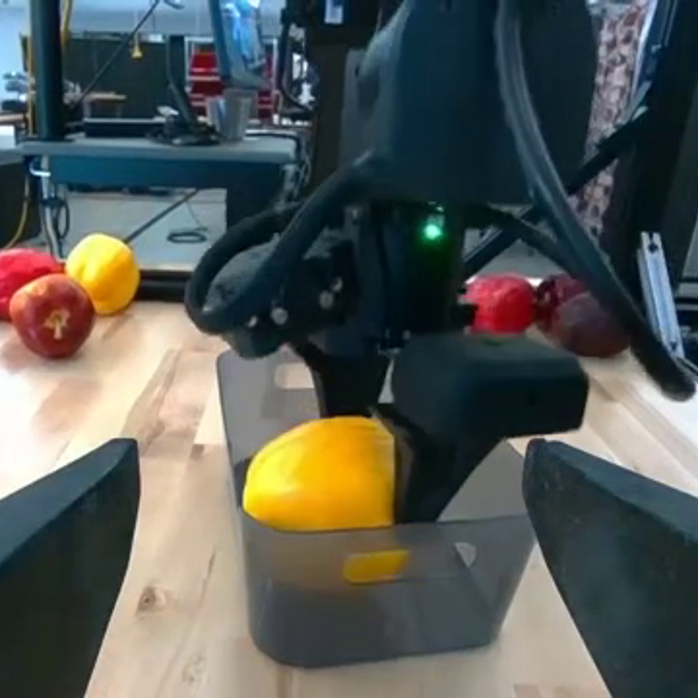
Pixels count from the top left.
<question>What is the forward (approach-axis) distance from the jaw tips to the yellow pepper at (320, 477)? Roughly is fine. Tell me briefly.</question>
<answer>I'd say 14cm.</answer>
